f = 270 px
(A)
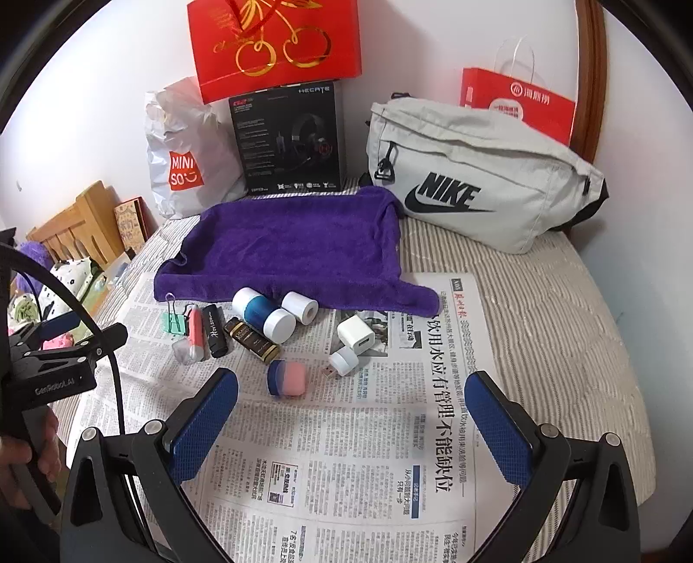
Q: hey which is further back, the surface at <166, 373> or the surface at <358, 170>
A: The surface at <358, 170>.
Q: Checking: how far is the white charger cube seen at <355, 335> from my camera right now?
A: Approximately 25.9 cm.
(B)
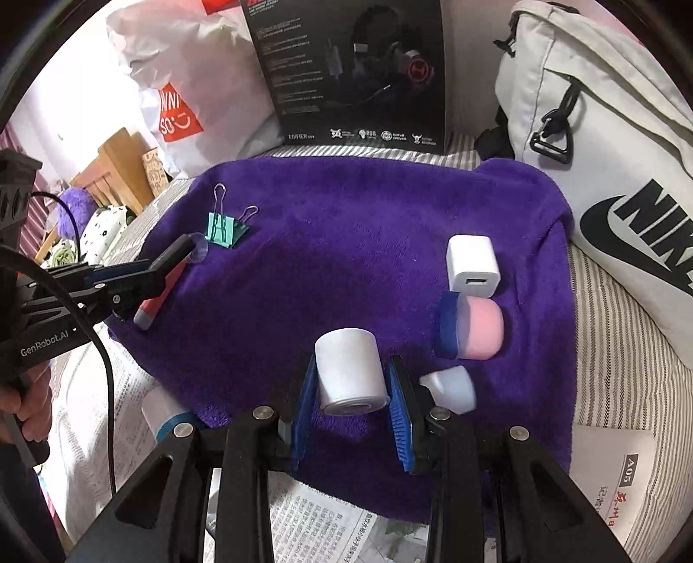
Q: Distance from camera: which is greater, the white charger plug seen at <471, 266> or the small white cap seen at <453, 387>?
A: The white charger plug.
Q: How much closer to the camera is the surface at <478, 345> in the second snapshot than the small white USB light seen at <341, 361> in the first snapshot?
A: 12.5 cm.
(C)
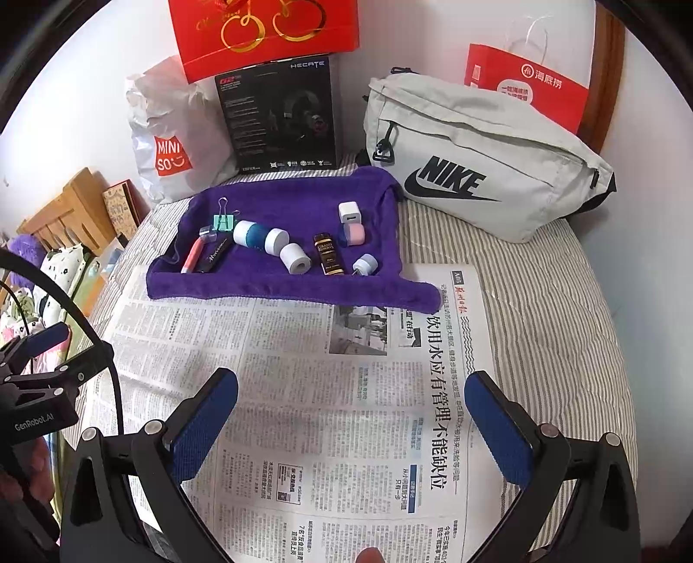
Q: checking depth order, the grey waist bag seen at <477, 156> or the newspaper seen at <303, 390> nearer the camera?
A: The newspaper.
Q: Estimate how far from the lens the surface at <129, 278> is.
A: Approximately 34.6 cm.
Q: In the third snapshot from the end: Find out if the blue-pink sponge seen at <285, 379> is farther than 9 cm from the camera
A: Yes.
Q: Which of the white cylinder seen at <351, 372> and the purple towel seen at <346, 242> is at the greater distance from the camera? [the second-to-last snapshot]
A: The purple towel.
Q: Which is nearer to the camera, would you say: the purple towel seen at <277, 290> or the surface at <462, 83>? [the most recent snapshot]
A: The purple towel seen at <277, 290>.
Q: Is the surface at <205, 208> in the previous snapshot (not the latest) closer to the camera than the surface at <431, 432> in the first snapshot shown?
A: No.
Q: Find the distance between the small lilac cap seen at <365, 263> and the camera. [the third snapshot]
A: Approximately 30.7 cm.
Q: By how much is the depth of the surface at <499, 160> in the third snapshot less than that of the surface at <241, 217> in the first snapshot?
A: 16.5 cm.
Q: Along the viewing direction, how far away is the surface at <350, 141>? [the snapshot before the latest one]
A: Approximately 28.4 cm.
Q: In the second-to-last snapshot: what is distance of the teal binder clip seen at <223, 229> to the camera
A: Approximately 20.8 cm.
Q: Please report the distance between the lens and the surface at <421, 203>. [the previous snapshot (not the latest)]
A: Approximately 19.1 cm.
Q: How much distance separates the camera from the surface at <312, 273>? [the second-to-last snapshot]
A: Approximately 18.1 cm.
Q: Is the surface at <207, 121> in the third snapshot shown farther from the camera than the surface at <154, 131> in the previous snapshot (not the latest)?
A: Yes.
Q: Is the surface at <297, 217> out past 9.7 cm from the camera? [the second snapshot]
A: Yes.
